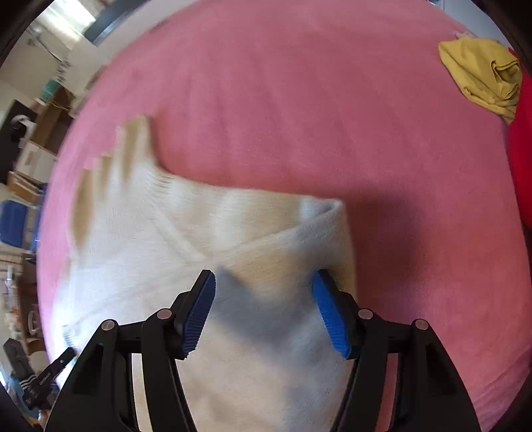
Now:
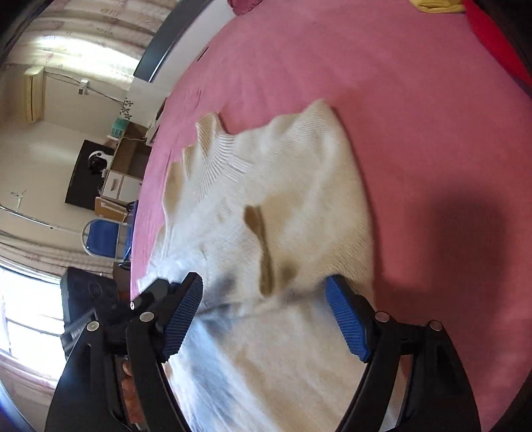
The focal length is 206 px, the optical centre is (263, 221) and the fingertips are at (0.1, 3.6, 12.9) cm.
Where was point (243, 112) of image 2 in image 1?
[187, 135]
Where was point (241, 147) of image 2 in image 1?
[179, 209]
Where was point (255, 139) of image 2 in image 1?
[204, 207]
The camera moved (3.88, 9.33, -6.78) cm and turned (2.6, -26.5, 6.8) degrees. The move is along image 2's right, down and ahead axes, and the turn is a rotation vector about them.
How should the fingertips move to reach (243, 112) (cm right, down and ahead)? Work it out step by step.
In image 1: (187, 135)
Lens distortion: too large to triangulate
Depth by eye ≈ 29.4 cm
Right of the camera ≈ -3.2 cm
Down from the camera ≈ -17.5 cm
Offset = (right, down, depth) - fingertips = (-3.2, -17.5, 29.4) - (0.1, 3.6, 12.9) = (-3.3, -21.1, 16.5) cm
Between the fingers? no
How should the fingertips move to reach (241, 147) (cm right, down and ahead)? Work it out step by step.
In image 1: (179, 209)
Lens distortion: small
With the camera's turn undone = (179, 209) rotated by (-2.6, 26.5, -6.8) degrees = (278, 223)
Parallax in y = 223 - 147 = 76 px
Pixels from centre = 223 - 221 = 2 px
Depth = (focal length · move down - pixels from centre · move ahead) / parallax = (206 · 9.33 - 2 · (-6.78)) / 76 = (1921.98 - (-13.56)) / 76 = 1935.54 / 76 = 25.5 cm
Right of the camera ≈ -2.9 cm
Down from the camera ≈ -9.6 cm
Offset = (right, down, depth) - fingertips = (-2.9, -9.6, 25.5) - (0.1, 3.6, 12.9) = (-3.0, -13.2, 12.6) cm
Between the fingers? no
